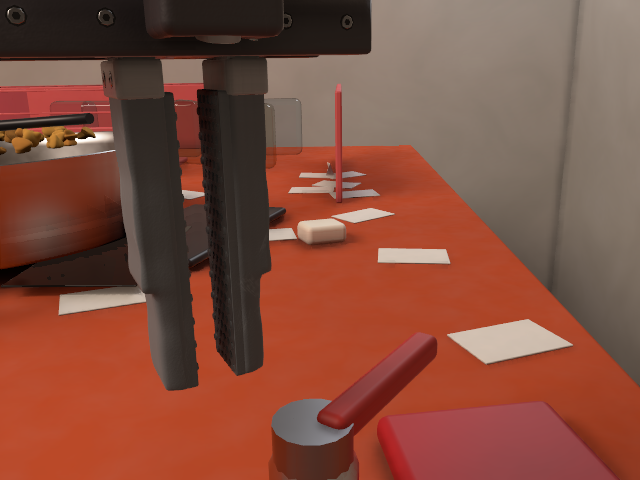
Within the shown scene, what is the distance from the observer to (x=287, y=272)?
0.711m

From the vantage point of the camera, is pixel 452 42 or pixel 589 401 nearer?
pixel 589 401

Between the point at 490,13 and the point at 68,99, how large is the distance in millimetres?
1511

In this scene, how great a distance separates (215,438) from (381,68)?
2.031 m

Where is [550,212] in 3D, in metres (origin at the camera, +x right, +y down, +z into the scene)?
(0.930, -0.111, 2.372)

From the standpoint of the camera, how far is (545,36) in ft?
7.178

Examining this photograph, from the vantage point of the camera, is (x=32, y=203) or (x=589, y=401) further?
(x=32, y=203)

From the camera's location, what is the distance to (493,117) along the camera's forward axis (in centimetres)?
227.6

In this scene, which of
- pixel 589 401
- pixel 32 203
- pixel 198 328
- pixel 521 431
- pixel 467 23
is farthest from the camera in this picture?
pixel 467 23

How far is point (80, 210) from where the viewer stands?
0.689 meters

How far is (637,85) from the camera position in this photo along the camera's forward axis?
1.738 m

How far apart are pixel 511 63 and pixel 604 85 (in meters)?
0.377

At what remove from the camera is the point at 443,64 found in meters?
2.227

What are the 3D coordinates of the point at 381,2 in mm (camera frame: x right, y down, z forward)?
(228, -879, 2174)

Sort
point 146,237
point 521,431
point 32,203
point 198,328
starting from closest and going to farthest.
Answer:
1. point 146,237
2. point 521,431
3. point 198,328
4. point 32,203

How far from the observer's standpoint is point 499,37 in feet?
7.199

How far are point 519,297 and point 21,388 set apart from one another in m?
0.476

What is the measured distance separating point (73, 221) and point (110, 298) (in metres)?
0.116

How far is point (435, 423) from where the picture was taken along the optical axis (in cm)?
36.9

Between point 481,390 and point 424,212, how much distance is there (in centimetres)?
57.8

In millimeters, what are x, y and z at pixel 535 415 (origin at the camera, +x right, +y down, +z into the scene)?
(138, 112, 375)

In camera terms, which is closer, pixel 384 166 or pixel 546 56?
pixel 384 166

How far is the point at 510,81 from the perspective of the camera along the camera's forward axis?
223.6cm
